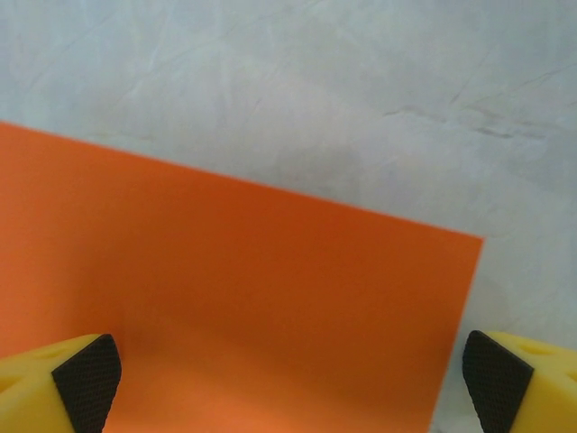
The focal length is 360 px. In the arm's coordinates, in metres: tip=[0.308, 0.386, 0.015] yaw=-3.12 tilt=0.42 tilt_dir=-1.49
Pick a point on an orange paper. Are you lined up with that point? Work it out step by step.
Orange paper: pixel (263, 308)
Going straight down, the gripper lands at: (290, 348)
Gap right in the picture ≈ -0.007 m
Gap up in the picture ≈ 0.011 m
Picture right, in the arm's axes = (cos(yaw), sin(yaw)) = (cos(-3.12), sin(-3.12)) = (-1.000, -0.022)
Picture up, in the arm's axes = (-sin(yaw), cos(yaw)) = (0.022, -1.000)
Move = gap right × picture right + gap up × picture up = -0.007 × (-1.000, -0.022) + 0.011 × (0.022, -1.000) = (0.007, -0.011) m
Goal = tip + move = (0.308, 0.386) + (0.007, -0.011) = (0.315, 0.375) m
Length of the move = √(0.007² + (-0.011)²) = 0.013 m
Lined up (within 0.02 m)? 0.013 < 0.02, so yes
